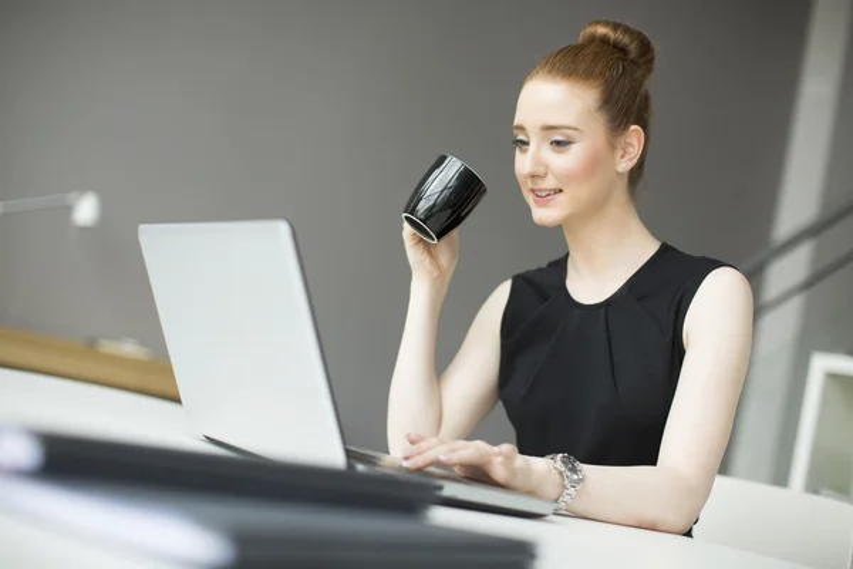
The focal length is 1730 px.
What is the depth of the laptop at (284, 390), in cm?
146.0
